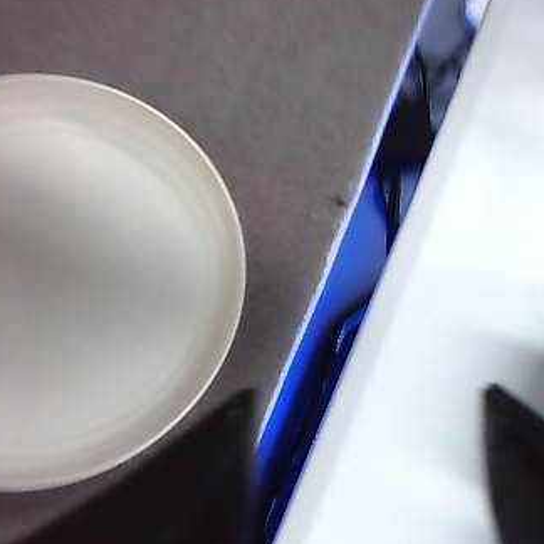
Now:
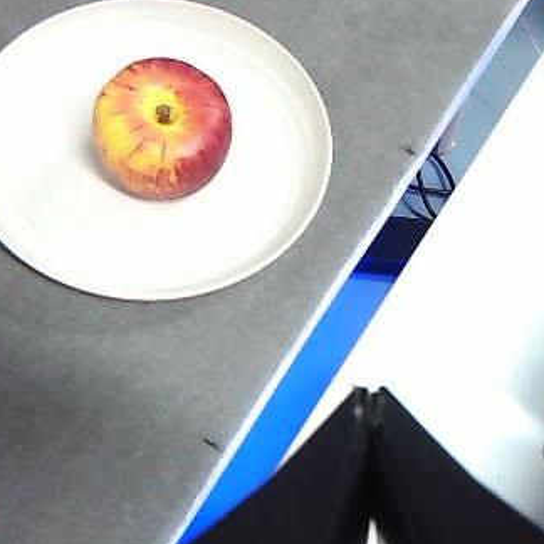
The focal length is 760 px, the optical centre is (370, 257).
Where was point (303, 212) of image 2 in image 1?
[224, 322]
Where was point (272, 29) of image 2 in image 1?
[150, 71]
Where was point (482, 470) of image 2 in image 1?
out of view
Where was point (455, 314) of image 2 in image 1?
[416, 398]
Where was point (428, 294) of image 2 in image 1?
[383, 380]
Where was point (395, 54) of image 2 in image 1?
[304, 71]
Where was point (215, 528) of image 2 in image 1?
on the gripper
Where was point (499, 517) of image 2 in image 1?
on the gripper
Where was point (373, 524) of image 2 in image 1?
on the gripper
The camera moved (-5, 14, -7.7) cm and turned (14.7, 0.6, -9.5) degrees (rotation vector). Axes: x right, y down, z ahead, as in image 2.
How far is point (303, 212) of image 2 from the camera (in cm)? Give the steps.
Same point in image 1: (224, 322)
Lens distortion: small
Without the rotation = (224, 322) rotated by (-14.7, -0.6, 9.5) degrees = (182, 499)
Shift in y = 499 - 212 = 287 px
Pixels from centre = 499 - 257 = 242 px
Depth = (focal length * move down - pixels from centre * move ahead) / shift = (760 * 14 - 242 * (-7.7)) / 287 = (10640 - (-1863.4)) / 287 = 12503.4 / 287 = 43.6 cm
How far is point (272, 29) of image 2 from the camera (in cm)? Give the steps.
Same point in image 1: (150, 71)
Lens distortion: small
Without the rotation = (150, 71) rotated by (-14.7, -0.6, 9.5) degrees = (166, 235)
Shift in y = 235 - 29 = 206 px
Pixels from centre = 235 - 257 = -22 px
Depth = (focal length * move down - pixels from centre * move ahead) / shift = (760 * 14 - (-22) * (-7.7)) / 206 = (10640 - 169.4) / 206 = 10470.6 / 206 = 50.8 cm
